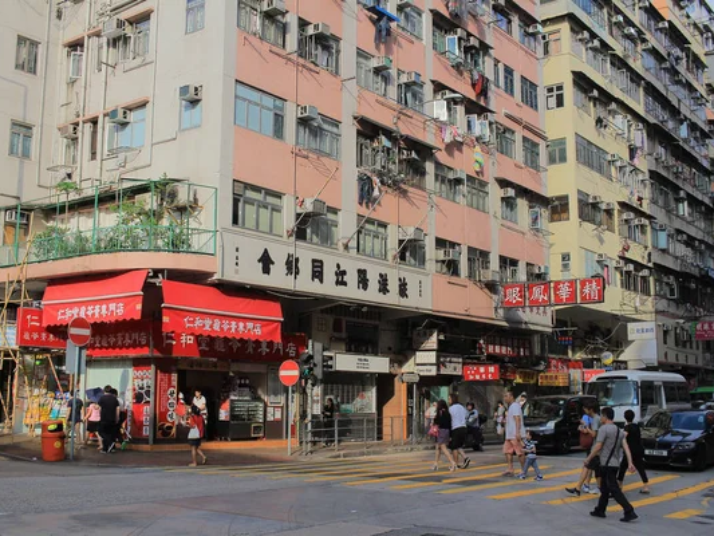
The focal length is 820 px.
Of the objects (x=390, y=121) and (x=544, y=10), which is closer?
(x=390, y=121)

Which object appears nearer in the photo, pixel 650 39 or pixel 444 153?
pixel 444 153

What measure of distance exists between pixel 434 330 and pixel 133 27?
14970 millimetres

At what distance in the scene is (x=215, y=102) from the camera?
2256cm

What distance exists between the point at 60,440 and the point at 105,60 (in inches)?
505

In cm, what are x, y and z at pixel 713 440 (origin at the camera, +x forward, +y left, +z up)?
(1980, -860, -416)

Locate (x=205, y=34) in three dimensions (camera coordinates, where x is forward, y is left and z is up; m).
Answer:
(23.18, 4.29, 6.63)

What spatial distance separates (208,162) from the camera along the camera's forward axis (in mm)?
22383

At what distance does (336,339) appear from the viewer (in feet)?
90.9

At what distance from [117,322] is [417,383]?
13263mm

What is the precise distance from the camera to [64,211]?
2592cm

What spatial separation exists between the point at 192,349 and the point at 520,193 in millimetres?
19917

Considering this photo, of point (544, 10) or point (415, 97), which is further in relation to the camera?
point (544, 10)

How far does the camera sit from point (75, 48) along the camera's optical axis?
90.5ft

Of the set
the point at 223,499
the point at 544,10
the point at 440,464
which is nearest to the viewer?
the point at 223,499

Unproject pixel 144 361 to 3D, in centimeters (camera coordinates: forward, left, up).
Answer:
(2240, 584, -255)

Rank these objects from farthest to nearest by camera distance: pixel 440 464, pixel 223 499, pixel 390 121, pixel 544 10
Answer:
1. pixel 544 10
2. pixel 390 121
3. pixel 440 464
4. pixel 223 499

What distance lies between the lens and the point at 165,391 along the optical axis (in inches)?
881

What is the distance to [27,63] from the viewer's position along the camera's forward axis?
87.7 feet

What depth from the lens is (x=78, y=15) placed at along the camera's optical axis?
2738cm

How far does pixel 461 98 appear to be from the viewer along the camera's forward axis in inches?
1284

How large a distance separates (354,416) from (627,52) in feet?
104

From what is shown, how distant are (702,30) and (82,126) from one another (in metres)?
55.5
